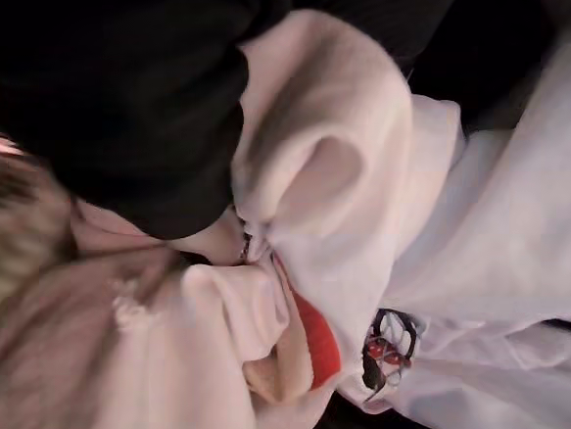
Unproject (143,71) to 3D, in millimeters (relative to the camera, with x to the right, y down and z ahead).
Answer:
(-22, -22, 48)

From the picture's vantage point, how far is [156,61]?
0.048m

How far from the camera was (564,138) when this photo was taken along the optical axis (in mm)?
96

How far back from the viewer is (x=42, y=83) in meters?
0.049

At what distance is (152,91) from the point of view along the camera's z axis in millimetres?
50

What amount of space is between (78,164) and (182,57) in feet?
0.096

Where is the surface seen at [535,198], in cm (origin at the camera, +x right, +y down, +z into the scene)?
(8.0, -0.5, 10.2)

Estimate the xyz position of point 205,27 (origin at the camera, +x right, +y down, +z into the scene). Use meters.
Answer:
(-0.012, -0.029, 0.049)

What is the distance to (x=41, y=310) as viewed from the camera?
3.23 inches

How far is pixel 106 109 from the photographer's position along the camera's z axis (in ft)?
0.165

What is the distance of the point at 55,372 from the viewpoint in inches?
2.86

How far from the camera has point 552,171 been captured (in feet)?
0.324

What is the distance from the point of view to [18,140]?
0.061 meters
